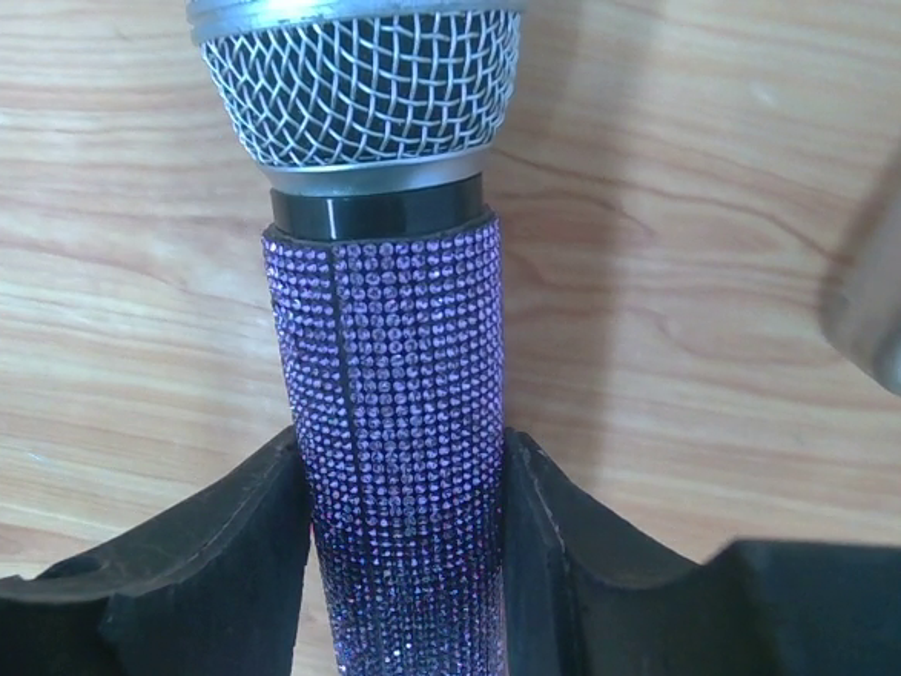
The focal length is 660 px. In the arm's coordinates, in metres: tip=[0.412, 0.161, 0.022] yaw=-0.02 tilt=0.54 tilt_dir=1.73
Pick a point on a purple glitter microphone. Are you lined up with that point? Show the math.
Purple glitter microphone: pixel (366, 83)
Going straight down, the gripper lands at: (398, 444)
Offset right in the picture ~ 0.004 m
Offset up in the picture ~ 0.073 m
Picture right, in the arm's axes = (cos(yaw), sin(yaw)) = (cos(-0.02), sin(-0.02)) = (1.000, -0.020)
Picture up, in the arm's axes = (-sin(yaw), cos(yaw)) = (0.020, 1.000)
Move = offset right * picture right + offset up * picture up = 0.004 * (1.000, -0.020) + 0.073 * (0.020, 1.000) = (0.005, 0.073) m
Target = tip + move = (0.412, 0.161) + (0.005, 0.073) = (0.417, 0.234) m
Distance to move = sqrt(0.005**2 + 0.073**2) = 0.073 m
Lined up (within 0.02 m)? 0.073 >= 0.02, so no
